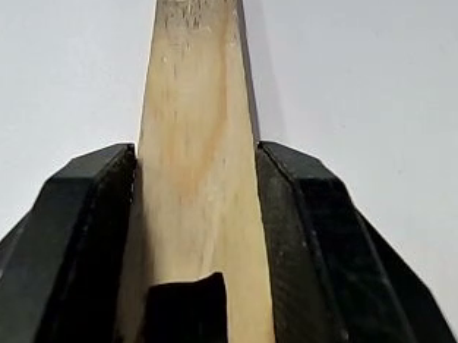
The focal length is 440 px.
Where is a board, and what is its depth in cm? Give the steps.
Location: (196, 226)
Edge pixels: (133, 209), (256, 195)
Apparent span = √((256 − 133)² + (209 − 195)²) = 124 px
Physical span ≈ 2.6 cm
Distance from the camera = focal length × physical span ÷ apparent span = 440 × 2.6 ÷ 124 = 9.2 cm
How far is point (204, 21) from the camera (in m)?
0.126
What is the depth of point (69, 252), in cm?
6.2
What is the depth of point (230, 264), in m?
0.082
